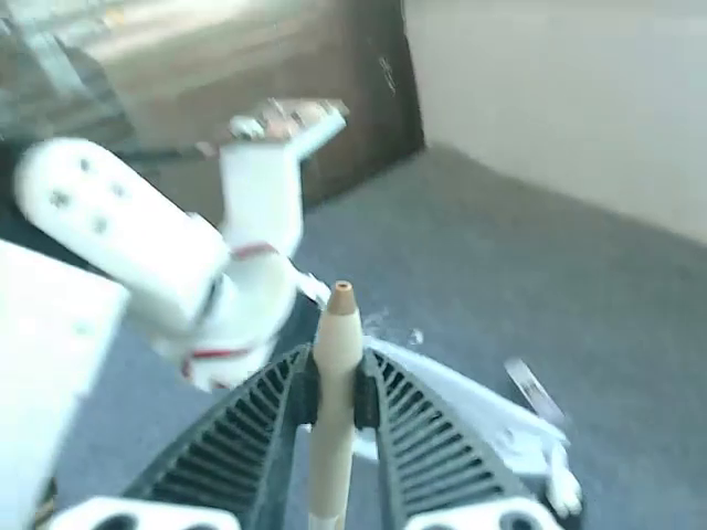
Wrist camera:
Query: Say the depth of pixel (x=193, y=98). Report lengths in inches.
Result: Roughly 24.4 in from the viewpoint.
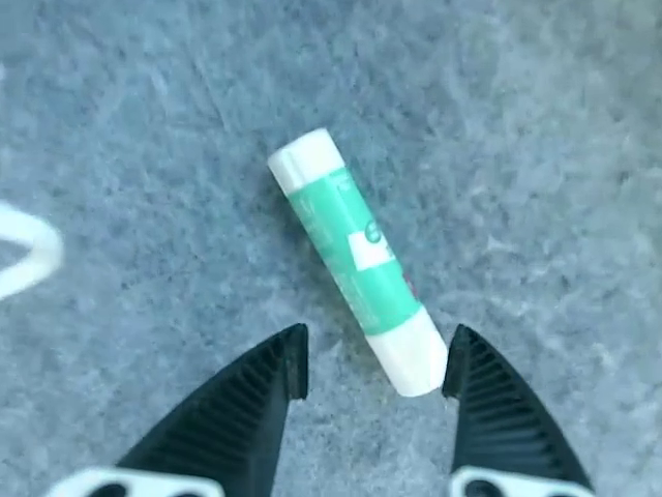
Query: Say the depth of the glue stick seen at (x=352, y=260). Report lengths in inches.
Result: Roughly 4.9 in from the viewpoint.
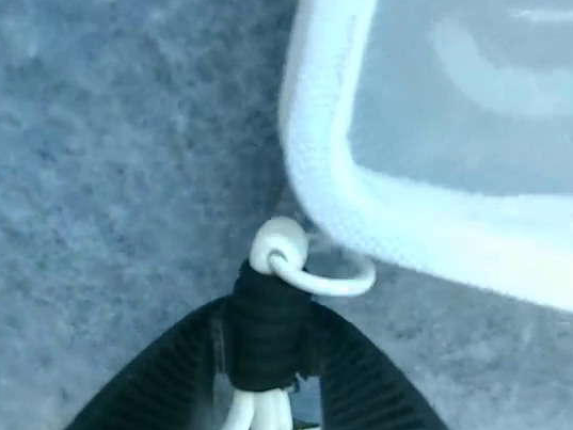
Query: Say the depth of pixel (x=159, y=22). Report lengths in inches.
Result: Roughly 4.1 in from the viewpoint.
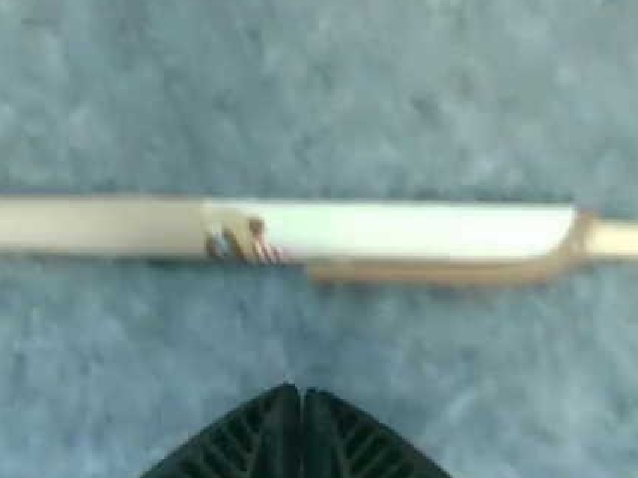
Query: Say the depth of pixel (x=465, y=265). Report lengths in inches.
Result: Roughly 4.9 in from the viewpoint.
